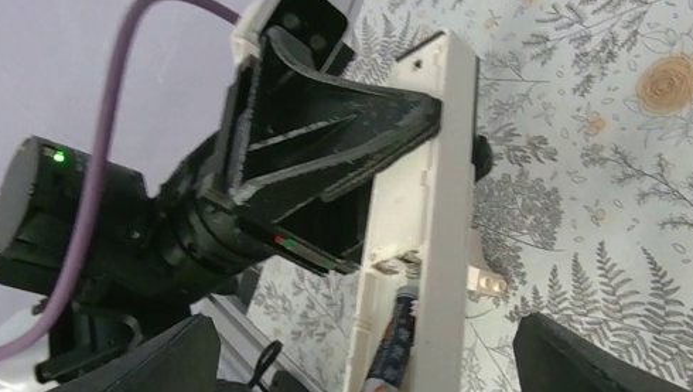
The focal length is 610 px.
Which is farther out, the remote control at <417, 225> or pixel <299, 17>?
pixel <299, 17>
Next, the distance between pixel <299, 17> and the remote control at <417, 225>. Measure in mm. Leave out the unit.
177
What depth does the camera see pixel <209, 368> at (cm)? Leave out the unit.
14.0
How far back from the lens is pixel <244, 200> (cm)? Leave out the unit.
23.1
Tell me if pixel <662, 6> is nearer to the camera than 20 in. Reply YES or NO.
YES
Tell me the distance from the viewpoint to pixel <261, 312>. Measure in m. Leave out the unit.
0.691
